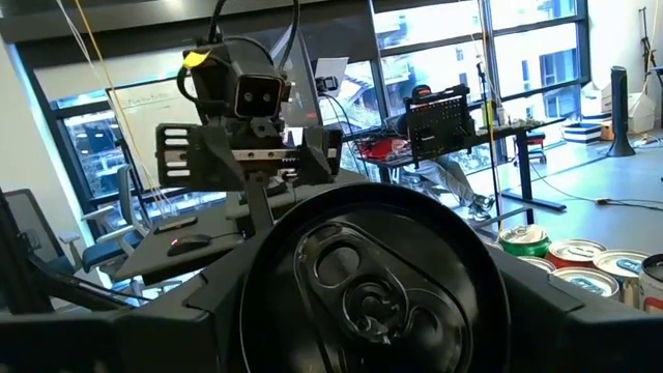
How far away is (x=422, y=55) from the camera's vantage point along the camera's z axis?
12.351 ft

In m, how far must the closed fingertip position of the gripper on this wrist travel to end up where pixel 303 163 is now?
0.24

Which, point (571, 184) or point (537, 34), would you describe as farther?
point (537, 34)

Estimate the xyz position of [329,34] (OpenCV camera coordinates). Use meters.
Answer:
(-0.085, -1.581, 3.479)

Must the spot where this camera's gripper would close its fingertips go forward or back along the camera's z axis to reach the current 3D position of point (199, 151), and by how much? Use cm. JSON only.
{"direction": "forward", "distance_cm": 18.0}

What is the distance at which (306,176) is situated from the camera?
33.4 cm

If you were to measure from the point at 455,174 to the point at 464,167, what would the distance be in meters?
0.39

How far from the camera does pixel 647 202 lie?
258.8 centimetres

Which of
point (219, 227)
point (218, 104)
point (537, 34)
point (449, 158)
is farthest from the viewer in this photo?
point (537, 34)

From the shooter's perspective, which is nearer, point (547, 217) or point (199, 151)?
point (199, 151)

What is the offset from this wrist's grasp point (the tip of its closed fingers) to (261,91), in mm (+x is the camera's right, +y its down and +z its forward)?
(-88, -114, 228)

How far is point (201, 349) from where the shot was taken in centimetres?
5.7

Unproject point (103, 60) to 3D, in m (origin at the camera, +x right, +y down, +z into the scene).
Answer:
(-2.119, -1.132, 2.981)

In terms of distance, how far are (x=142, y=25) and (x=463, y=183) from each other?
3.24 metres

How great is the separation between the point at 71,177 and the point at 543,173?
4731mm

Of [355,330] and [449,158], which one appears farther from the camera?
[449,158]

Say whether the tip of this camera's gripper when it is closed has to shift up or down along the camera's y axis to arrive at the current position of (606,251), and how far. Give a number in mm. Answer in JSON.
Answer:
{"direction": "down", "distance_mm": 48}

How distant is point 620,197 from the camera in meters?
2.77

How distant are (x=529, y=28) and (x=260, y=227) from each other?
4812 millimetres

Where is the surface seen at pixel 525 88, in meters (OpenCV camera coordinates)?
(2.386, -1.242, 4.223)

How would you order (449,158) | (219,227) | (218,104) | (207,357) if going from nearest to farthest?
(207,357)
(218,104)
(219,227)
(449,158)

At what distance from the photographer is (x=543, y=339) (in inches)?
2.51

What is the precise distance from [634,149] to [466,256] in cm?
481.7

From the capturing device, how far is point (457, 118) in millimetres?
2427

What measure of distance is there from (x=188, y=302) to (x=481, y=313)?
0.07 m

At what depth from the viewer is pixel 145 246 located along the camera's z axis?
1.13m

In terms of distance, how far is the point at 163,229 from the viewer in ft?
4.20
